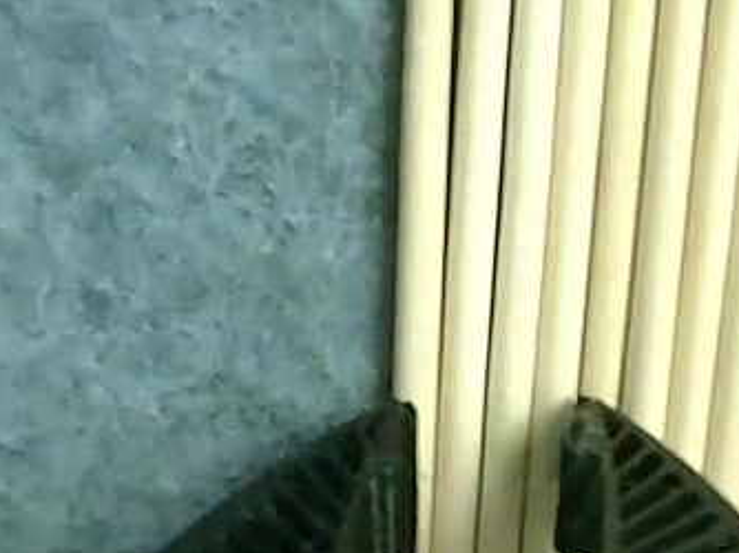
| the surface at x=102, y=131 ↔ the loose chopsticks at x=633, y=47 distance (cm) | 6.5 |
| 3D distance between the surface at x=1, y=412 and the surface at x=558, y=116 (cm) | 7.8 |
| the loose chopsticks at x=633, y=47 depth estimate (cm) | 11.6 |
